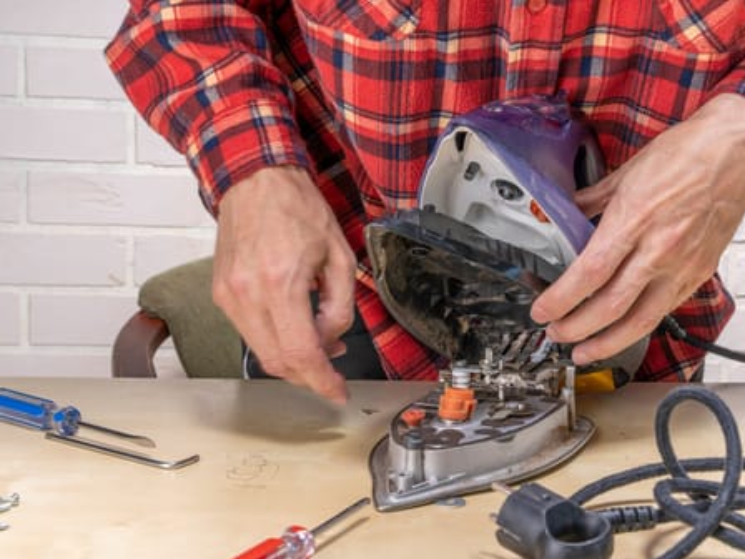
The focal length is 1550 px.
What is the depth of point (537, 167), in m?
1.103
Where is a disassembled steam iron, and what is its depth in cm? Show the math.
Pixel: (486, 303)
Edges: (459, 493), (516, 100)
Span in the image = sqrt((516 - 459)**2 + (493 - 100)**2) = 397 px
Real span ~ 28.5 cm
Depth = focal length * real span / span in the image = 1550 * 28.5 / 397 = 111.3 cm
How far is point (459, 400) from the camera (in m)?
1.114
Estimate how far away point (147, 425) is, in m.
1.192
